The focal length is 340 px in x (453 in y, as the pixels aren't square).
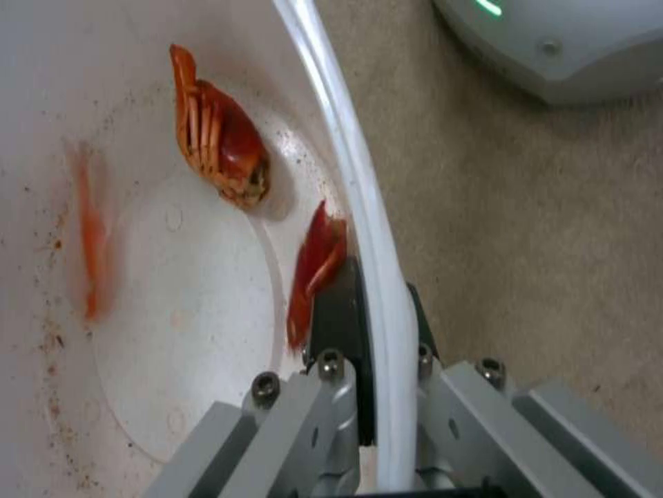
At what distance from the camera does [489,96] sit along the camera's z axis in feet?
2.138

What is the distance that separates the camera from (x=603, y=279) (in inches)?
23.00

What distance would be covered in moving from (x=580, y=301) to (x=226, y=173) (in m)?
0.666

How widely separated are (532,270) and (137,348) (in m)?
0.662

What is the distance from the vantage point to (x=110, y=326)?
0.188m

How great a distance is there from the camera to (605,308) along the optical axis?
58.4 cm

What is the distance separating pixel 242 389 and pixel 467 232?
23.75 inches

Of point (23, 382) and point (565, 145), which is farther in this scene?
point (565, 145)

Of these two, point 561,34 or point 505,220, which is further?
point 505,220

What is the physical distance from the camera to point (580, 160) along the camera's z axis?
0.594m

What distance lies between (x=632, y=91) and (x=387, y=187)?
417mm

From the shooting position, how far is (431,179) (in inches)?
27.71

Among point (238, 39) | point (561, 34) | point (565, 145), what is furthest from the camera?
point (565, 145)

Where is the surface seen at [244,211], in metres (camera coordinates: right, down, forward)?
(-0.045, -0.016, 0.178)

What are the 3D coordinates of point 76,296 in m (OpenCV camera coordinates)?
(-0.142, 0.018, 0.187)

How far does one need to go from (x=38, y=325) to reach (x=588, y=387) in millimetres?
755

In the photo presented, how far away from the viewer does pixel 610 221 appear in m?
0.577

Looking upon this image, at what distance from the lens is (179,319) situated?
183 mm

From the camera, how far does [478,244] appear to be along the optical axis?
0.672 m

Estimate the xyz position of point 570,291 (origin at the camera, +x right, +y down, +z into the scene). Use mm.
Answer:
(433, 52, 606)

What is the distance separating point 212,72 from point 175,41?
19 mm

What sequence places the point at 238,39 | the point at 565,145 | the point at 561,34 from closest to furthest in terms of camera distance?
the point at 238,39
the point at 561,34
the point at 565,145

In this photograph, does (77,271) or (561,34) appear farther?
(561,34)
